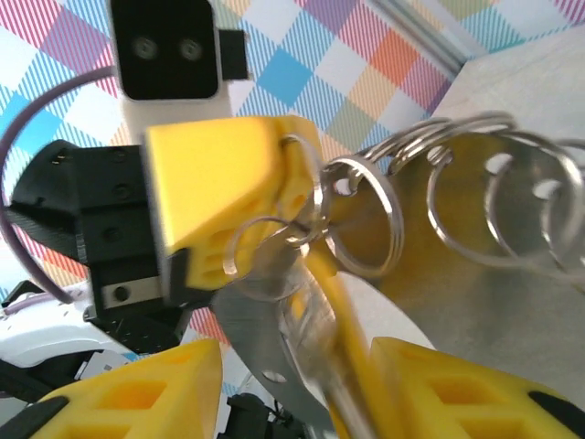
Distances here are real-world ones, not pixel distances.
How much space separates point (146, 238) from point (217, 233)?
64 mm

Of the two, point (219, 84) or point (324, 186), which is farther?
point (219, 84)

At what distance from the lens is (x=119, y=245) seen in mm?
135

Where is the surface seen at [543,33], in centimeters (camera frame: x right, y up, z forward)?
(42.5, 31.2, 59.2)

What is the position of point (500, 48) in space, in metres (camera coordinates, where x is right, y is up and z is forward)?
(0.406, 0.330, 0.680)

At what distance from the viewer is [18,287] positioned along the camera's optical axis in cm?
39.5

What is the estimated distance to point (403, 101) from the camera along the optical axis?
800 mm

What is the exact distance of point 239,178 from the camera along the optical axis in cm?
8.0

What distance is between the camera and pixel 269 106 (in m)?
0.737

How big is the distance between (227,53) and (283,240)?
0.348 ft

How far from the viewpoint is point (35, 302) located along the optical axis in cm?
35.4

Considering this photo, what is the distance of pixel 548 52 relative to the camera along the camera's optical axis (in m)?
0.542

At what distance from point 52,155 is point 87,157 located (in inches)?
3.48

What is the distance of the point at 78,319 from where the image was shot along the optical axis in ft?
0.939

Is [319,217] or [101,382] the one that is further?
[319,217]

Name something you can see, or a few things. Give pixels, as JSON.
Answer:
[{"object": "blurred yellow strip", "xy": [331, 302]}]

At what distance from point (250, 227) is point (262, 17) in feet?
2.403

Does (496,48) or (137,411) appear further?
(496,48)
